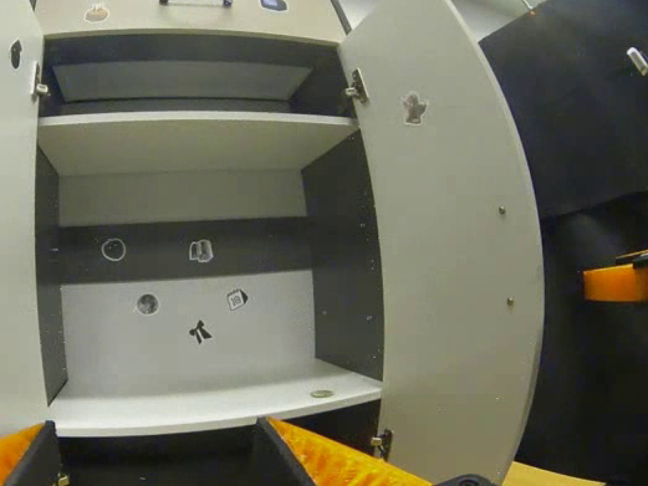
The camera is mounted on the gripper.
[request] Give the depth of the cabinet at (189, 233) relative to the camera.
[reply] 0.667 metres
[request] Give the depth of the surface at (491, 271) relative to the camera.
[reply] 0.382 metres
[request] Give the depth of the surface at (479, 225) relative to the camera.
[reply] 0.396 metres
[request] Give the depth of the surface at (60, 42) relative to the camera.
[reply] 0.402 metres
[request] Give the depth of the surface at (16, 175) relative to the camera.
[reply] 0.297 metres
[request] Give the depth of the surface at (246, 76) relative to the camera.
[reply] 0.648 metres
